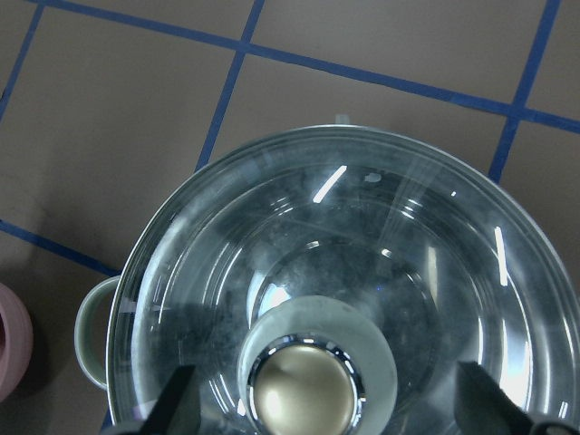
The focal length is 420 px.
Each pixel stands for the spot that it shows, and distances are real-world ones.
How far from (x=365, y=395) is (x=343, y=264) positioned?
12.2 cm

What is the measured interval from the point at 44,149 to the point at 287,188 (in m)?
0.308

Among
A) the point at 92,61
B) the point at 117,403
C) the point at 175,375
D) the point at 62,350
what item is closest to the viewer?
the point at 175,375

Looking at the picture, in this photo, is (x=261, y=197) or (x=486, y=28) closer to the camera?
(x=261, y=197)

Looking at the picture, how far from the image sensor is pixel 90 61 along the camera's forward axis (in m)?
0.426

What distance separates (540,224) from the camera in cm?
32.1

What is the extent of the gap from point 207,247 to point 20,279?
27.0 cm

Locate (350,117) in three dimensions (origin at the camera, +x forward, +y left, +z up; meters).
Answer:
(0.363, -0.047, 0.084)

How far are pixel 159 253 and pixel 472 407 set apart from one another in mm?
177

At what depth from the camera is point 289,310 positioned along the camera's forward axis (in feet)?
0.595

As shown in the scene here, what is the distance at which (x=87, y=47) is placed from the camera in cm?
42.9

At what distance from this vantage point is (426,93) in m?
0.351

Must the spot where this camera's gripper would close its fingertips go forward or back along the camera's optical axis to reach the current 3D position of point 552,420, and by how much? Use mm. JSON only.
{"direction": "back", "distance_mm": 52}

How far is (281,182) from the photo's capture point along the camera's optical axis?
248 millimetres

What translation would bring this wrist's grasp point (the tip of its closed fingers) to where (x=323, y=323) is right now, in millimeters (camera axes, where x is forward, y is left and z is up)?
(15, -1, 15)

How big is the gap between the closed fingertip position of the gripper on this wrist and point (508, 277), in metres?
0.115

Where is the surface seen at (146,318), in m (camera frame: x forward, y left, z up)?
(0.240, 0.085, -0.060)

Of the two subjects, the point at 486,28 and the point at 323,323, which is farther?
the point at 486,28

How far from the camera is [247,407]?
163mm

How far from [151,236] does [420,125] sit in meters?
0.234

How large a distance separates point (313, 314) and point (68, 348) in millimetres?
316

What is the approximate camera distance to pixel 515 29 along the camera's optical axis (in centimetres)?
34.3

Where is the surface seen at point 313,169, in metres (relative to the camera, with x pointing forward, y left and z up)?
(0.241, -0.010, 0.026)

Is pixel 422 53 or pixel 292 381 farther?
pixel 422 53

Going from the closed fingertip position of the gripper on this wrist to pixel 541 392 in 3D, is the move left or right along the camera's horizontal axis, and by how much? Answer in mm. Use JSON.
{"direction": "right", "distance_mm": 109}

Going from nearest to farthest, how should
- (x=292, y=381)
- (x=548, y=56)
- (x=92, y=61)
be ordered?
(x=292, y=381)
(x=548, y=56)
(x=92, y=61)

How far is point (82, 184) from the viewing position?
410 millimetres
